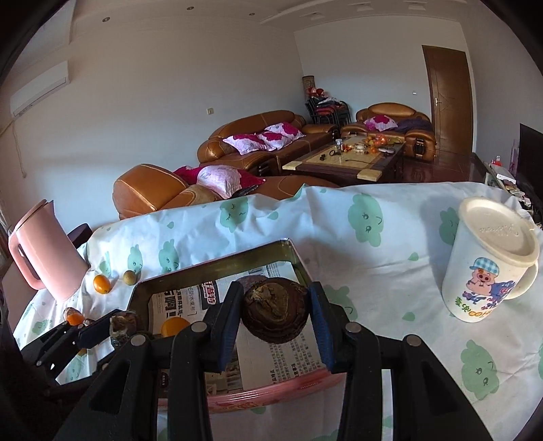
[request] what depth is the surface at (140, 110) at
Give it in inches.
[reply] Its depth is about 68 inches.
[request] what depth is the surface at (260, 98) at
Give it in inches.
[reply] Its depth is about 116 inches.
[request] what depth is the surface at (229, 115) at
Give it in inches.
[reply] Its depth is about 104 inches.
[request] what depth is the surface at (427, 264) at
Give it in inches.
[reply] Its depth is about 8 inches.
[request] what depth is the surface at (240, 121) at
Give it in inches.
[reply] Its depth is about 103 inches.
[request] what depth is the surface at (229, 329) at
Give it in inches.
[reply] Its depth is about 3 inches.
